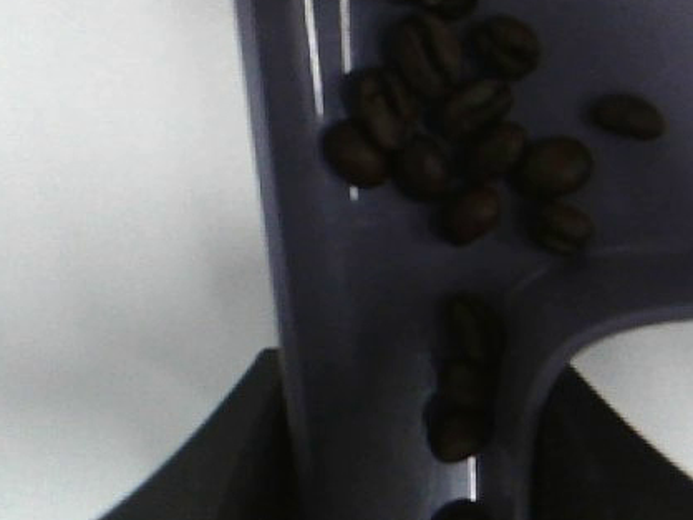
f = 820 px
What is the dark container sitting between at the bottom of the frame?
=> Its narrow part is between the two black gripper fingers.
Checking: how far is the coffee beans near column 456, row 126 from my camera right now? Measure in mm. Roughly is fine.
=> 118
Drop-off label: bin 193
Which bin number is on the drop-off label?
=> Bin 193
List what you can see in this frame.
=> Dark brown coffee beans, a dark scoop-like container, black gripper fingers and a pale surface.
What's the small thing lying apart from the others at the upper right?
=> It's a single dark brown coffee bean.
